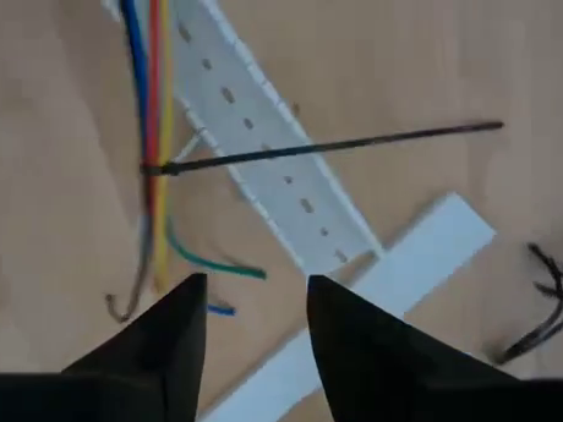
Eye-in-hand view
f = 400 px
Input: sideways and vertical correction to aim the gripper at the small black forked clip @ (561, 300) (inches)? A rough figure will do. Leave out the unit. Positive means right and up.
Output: [10, -4]
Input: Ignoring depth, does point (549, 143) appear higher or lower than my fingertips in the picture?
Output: Higher.
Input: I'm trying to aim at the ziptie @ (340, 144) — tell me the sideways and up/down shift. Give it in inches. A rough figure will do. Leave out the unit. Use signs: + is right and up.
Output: [3, 0]
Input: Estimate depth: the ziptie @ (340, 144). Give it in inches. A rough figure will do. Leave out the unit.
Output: 11
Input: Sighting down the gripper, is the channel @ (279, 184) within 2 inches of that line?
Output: Yes.
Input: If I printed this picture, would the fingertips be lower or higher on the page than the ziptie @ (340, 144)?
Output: Lower.
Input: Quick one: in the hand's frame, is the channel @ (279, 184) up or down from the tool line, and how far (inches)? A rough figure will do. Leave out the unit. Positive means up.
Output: -1
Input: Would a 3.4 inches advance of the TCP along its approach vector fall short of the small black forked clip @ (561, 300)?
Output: Yes.
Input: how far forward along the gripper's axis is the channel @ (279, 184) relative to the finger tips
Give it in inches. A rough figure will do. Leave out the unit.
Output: 8
